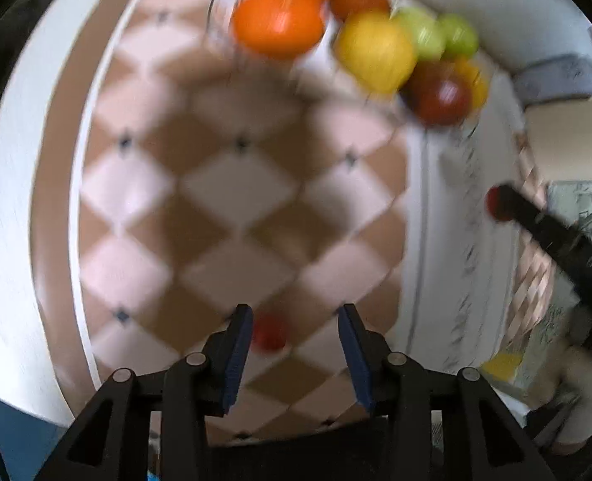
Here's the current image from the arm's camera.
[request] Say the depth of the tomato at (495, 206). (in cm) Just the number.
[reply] 14.6
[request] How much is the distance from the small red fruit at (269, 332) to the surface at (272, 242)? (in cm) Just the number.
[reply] 6.1
